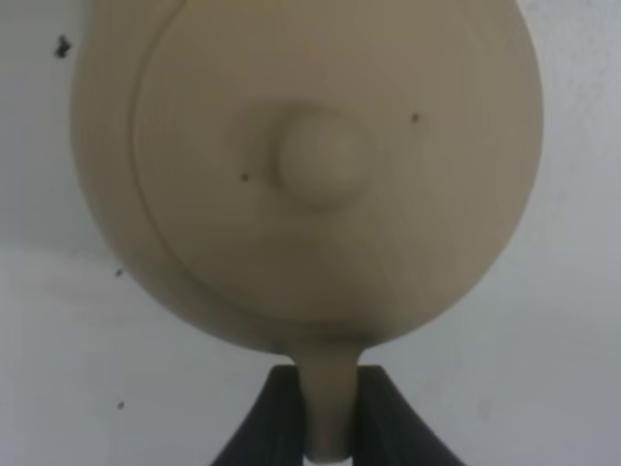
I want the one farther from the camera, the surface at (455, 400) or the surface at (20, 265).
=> The surface at (455, 400).
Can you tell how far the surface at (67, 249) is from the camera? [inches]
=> Approx. 8.5 in.
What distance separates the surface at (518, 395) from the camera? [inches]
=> Approx. 10.4 in.
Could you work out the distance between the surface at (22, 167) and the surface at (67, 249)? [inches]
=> Approx. 1.3 in.
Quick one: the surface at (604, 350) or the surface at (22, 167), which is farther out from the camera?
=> The surface at (604, 350).
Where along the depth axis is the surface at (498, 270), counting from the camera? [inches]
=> Approx. 9.0 in.
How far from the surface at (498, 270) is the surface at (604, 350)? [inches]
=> Approx. 2.6 in.
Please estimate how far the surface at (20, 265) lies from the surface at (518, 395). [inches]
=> Approx. 8.4 in.
